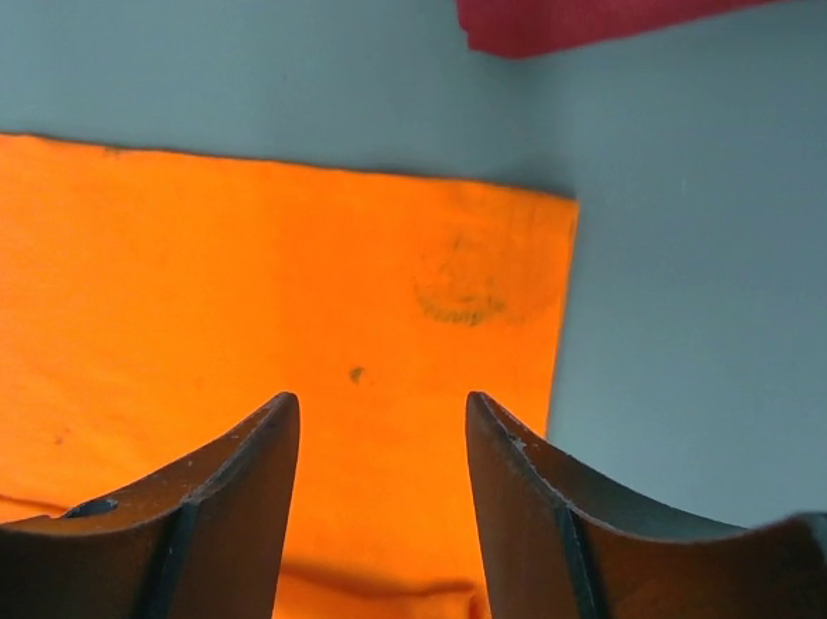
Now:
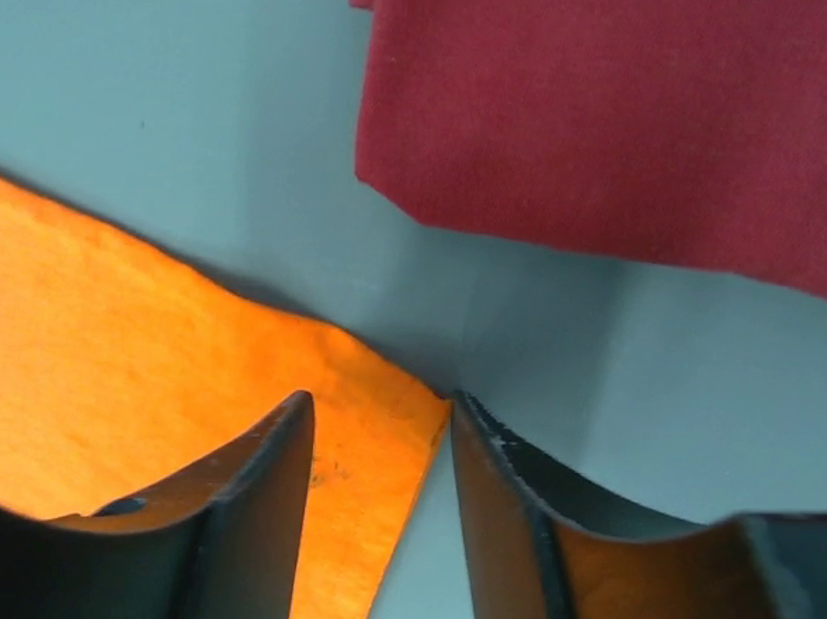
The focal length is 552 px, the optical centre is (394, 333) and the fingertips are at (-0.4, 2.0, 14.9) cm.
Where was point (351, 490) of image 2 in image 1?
[507, 317]
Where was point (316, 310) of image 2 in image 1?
[447, 170]
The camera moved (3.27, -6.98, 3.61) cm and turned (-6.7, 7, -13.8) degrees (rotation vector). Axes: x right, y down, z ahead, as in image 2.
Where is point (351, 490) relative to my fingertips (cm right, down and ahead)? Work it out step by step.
Match in image 1: (507, 317)
Lens distortion: small
Without the rotation = (507, 317) rotated by (6.7, -7, 13.8) degrees = (448, 273)
Disparity in y = 273 - 490 = -217 px
Pixels from centre = 273 - 333 = -60 px
Depth = (focal length * move down - pixels from centre * move ahead) / disparity = (552 * (-6.98) - (-60) * 3.61) / (-217) = (-3852.96 - (-216.6)) / (-217) = -3636.36 / (-217) = 16.8 cm
Right of the camera = (x - centre x) * depth / focal length = (351 - 394) * 16.8 / 552 = -1.3 cm
Down from the camera = (y - centre y) * depth / focal length = (490 - 333) * 16.8 / 552 = 4.8 cm
Offset = (right, down, depth) - fingertips = (-1.3, 4.8, 16.8) - (-0.4, 2.0, 14.9) = (-0.9, 2.8, 1.9) cm
If I closed now, would that point be between the fingertips? no
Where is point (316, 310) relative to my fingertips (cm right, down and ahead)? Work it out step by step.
Match in image 1: (447, 170)
Lens distortion: small
Without the rotation = (447, 170) rotated by (6.7, -7, 13.8) degrees = (427, 109)
Disparity in y = 109 - 310 = -201 px
Pixels from centre = 109 - 333 = -224 px
Depth = (focal length * move down - pixels from centre * move ahead) / disparity = (552 * (-6.98) - (-224) * 3.61) / (-201) = (-3852.96 - (-808.64)) / (-201) = -3044.32 / (-201) = 15.1 cm
Right of the camera = (x - centre x) * depth / focal length = (316 - 394) * 15.1 / 552 = -2.1 cm
Down from the camera = (y - centre y) * depth / focal length = (310 - 333) * 15.1 / 552 = -0.6 cm
Offset = (right, down, depth) - fingertips = (-2.1, -0.6, 15.1) - (-0.4, 2.0, 14.9) = (-1.7, -2.6, 0.2) cm
If I closed now, would that point be between the fingertips? no
